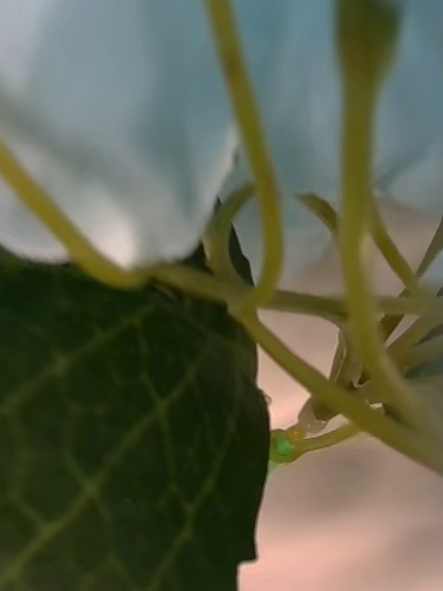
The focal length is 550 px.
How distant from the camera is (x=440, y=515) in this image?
0.125m

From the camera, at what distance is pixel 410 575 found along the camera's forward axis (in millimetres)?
135

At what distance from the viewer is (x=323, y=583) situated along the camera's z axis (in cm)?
14.0

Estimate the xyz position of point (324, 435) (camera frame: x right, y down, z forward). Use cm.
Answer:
(2.3, 3.1, 11.9)

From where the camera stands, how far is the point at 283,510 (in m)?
0.129

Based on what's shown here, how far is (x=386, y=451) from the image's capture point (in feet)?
0.392

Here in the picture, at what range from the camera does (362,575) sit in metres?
0.137

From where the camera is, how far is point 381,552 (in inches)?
5.21

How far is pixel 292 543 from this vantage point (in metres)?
0.134

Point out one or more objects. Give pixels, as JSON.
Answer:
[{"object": "pale-blue flower", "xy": [68, 57]}, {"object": "big leaf", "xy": [68, 489]}]
